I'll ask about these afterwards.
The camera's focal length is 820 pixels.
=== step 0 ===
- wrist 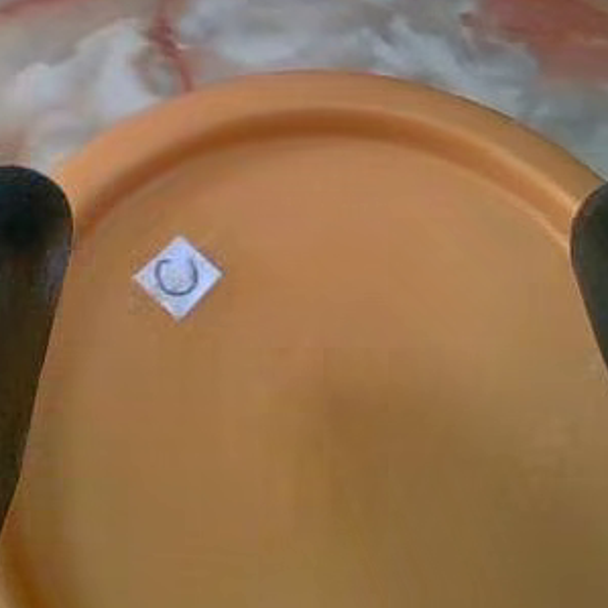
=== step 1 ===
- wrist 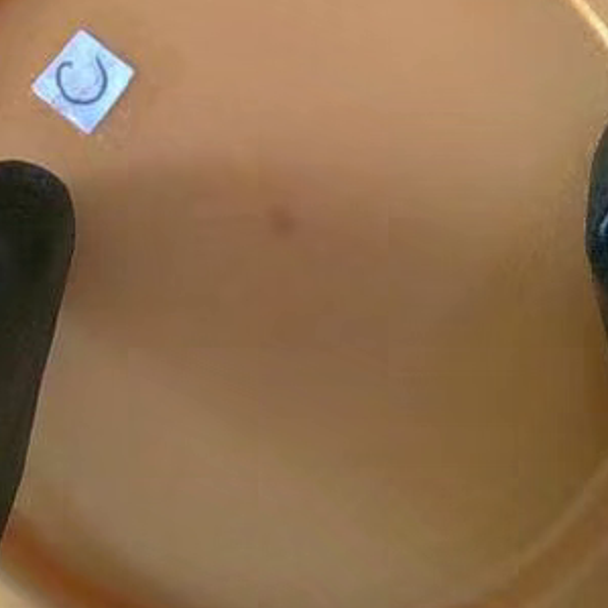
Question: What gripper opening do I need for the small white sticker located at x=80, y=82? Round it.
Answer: 1 centimeter

